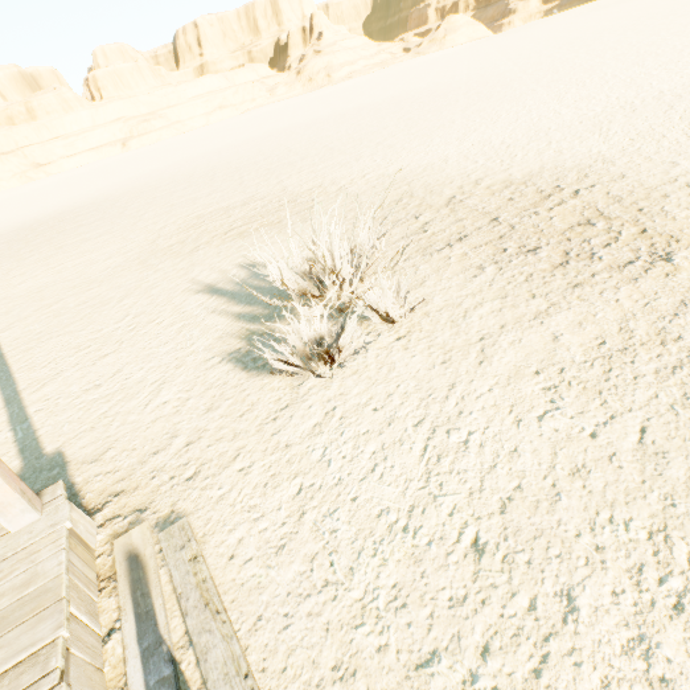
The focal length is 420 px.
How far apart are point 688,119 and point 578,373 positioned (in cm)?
753

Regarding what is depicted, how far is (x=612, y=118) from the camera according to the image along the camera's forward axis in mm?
9183

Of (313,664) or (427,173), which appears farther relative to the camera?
(427,173)

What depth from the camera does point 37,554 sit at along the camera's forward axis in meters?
2.32

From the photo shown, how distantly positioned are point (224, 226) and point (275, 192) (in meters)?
2.54

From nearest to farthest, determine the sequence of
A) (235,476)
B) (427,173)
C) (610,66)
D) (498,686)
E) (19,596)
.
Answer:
(498,686)
(19,596)
(235,476)
(427,173)
(610,66)

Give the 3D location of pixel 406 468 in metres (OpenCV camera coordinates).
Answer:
(0.41, 0.82, 2.74)

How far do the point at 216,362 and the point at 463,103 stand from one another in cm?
1683

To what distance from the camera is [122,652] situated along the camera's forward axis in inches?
84.7

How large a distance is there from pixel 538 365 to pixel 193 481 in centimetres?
279

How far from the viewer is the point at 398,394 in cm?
340

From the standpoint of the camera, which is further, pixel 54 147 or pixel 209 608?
pixel 54 147

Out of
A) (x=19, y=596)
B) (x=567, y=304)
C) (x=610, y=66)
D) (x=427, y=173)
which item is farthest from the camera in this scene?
(x=610, y=66)

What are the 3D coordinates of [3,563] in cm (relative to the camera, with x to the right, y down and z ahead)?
(-196, 126, 232)

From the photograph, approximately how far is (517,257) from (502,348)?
182 cm

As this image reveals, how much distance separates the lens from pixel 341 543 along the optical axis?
2384 mm

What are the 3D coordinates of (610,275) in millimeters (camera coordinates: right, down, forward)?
(2526, -646, 4107)

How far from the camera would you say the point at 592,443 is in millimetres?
2551

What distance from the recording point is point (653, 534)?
202 centimetres

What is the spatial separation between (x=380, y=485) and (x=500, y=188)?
615 centimetres

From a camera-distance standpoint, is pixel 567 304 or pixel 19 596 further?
pixel 567 304

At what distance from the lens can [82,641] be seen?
2.07 metres

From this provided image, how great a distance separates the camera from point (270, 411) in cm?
363
